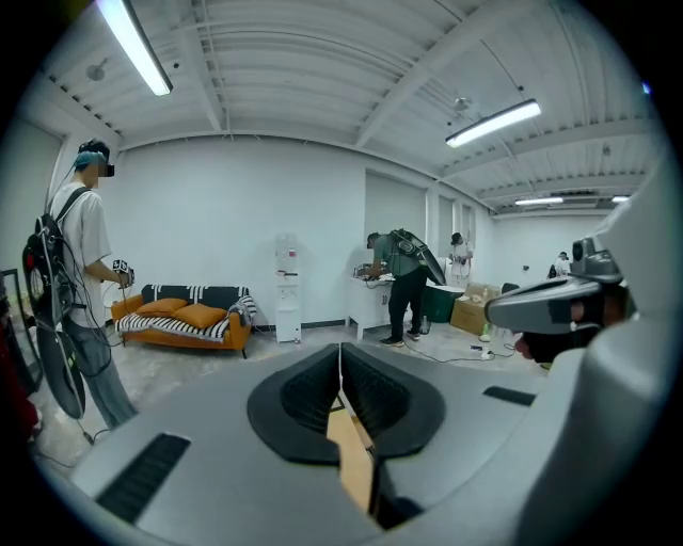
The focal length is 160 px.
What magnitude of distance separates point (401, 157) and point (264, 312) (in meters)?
3.097

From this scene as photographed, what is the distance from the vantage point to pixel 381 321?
2008mm

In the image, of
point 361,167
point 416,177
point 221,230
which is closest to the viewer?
point 221,230

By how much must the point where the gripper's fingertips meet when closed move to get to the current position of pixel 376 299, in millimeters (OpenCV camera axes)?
(441, 323, 1832)

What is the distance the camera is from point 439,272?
139.0cm

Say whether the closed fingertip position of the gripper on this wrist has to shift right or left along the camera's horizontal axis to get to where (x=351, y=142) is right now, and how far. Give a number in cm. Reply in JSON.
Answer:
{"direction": "right", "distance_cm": 15.6}

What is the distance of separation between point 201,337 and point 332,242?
1.817 m

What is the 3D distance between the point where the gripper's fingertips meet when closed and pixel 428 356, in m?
1.946

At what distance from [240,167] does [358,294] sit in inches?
85.59

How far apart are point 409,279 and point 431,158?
2.308 meters

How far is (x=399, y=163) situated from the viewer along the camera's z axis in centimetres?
225.1

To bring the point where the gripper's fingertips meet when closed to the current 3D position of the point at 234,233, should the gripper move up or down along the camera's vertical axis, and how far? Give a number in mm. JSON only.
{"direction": "up", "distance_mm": 481}

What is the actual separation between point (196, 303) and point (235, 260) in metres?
0.703

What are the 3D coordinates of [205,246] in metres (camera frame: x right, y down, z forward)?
(-1.601, -0.262, 1.585)

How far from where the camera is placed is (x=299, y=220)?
194.6cm

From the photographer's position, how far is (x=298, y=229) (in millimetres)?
1956

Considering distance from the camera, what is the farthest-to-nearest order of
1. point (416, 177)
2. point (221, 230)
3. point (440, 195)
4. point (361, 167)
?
point (440, 195)
point (416, 177)
point (361, 167)
point (221, 230)

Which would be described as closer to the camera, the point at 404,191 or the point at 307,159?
the point at 307,159

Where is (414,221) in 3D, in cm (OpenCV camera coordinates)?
(139.6, -89.0, 278.4)

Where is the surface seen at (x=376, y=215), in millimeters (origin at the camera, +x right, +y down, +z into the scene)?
(580, -846, 2465)

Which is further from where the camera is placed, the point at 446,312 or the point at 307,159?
the point at 446,312

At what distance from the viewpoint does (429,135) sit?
168.8 centimetres

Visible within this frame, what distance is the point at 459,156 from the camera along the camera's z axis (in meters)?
1.984

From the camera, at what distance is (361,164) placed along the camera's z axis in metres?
2.150

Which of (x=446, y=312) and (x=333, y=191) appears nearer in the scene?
(x=333, y=191)

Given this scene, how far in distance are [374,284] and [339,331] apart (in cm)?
83.6

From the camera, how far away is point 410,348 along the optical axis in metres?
1.704
